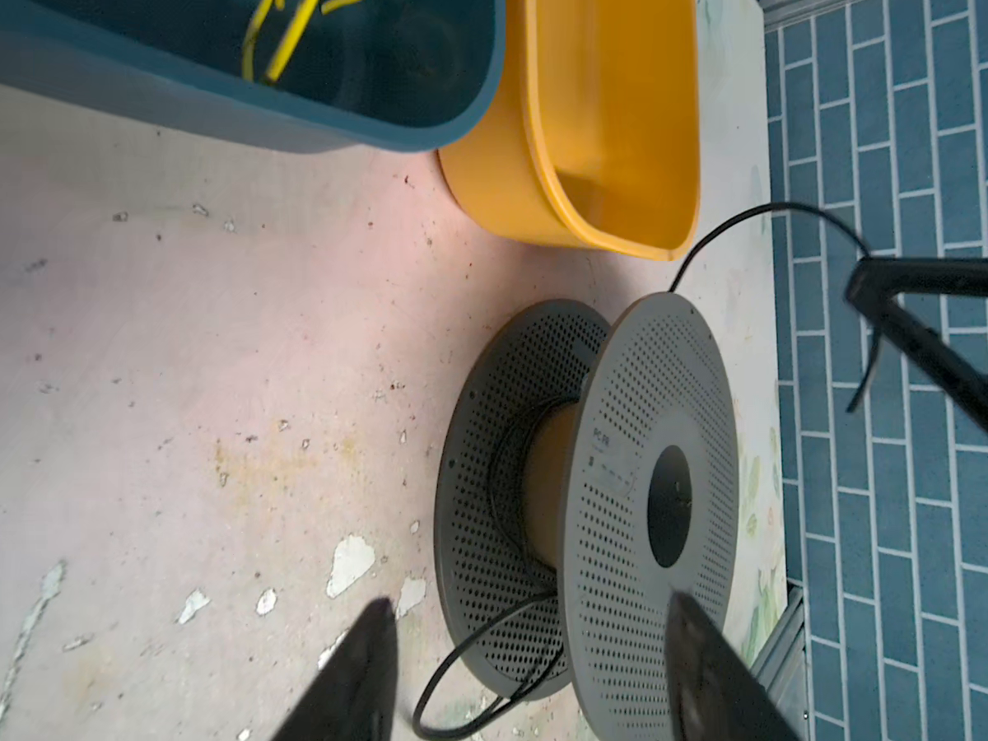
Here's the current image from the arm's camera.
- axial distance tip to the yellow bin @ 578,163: 0.277 m
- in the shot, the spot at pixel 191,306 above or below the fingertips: above
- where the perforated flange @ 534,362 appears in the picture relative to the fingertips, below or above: above
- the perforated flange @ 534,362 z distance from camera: 0.297 m
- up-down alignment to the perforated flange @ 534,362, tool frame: 0.074 m down
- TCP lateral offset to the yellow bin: 0.036 m right
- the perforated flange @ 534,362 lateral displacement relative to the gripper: 0.007 m right
